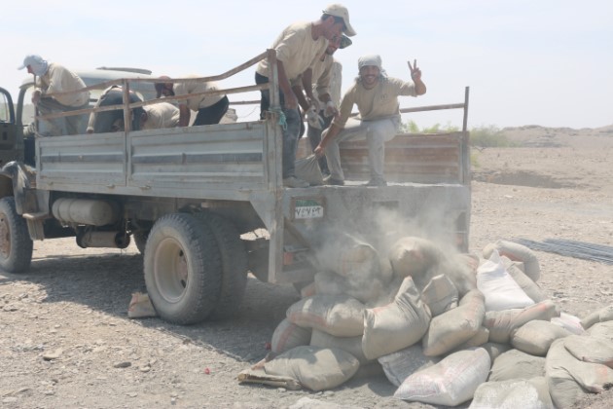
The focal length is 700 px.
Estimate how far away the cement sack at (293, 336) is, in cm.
439.5
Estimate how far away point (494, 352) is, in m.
4.06
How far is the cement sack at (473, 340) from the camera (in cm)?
402.7
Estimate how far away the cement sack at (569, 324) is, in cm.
444.9
